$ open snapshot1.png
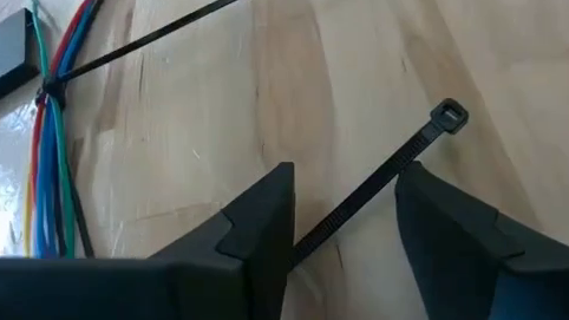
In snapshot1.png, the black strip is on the right.
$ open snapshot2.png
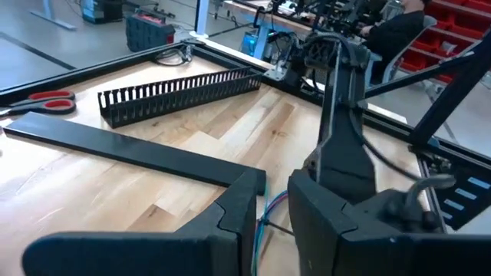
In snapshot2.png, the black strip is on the left.
